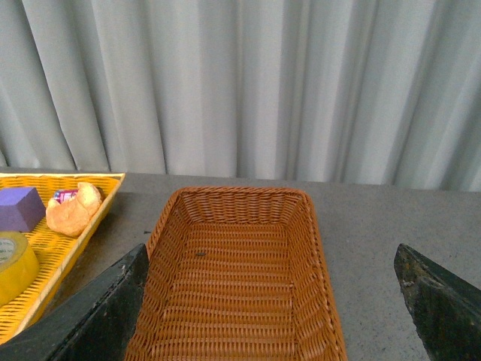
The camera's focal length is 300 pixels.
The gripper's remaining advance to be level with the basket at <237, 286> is 21.6 centimeters.
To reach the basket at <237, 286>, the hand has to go left.
